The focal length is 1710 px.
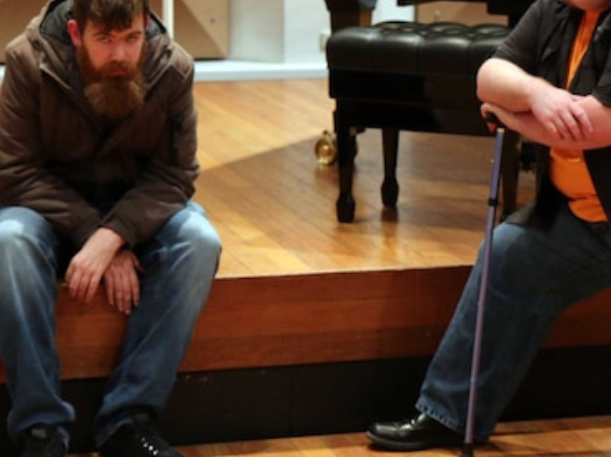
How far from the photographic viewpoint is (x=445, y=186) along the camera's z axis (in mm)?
5101

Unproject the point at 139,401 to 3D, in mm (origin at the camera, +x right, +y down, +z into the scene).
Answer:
(-359, 373, 3703)

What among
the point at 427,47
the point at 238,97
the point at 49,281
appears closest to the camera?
the point at 49,281

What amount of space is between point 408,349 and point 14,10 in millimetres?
4223

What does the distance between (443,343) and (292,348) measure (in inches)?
14.5

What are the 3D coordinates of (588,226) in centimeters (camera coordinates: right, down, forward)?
(62, 0, 373)

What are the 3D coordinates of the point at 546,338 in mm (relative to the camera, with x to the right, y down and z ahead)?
(580, 264, 4114)

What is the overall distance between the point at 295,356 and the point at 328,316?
0.40 feet

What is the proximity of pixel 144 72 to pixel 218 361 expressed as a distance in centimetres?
70

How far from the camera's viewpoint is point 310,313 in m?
3.99

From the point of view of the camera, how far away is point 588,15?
365cm

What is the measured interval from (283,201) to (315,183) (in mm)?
318

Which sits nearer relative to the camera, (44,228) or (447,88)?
(44,228)

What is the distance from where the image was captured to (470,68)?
4.56 m

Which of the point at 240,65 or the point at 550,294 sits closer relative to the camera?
the point at 550,294

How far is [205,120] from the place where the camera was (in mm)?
6372

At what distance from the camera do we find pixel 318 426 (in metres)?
4.06

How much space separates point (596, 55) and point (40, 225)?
1256 millimetres

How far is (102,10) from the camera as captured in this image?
355 cm

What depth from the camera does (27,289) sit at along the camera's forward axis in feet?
12.0

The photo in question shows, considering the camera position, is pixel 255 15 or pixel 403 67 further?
pixel 255 15

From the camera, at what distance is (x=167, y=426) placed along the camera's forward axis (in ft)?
13.0

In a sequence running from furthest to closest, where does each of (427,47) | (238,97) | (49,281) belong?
(238,97) → (427,47) → (49,281)
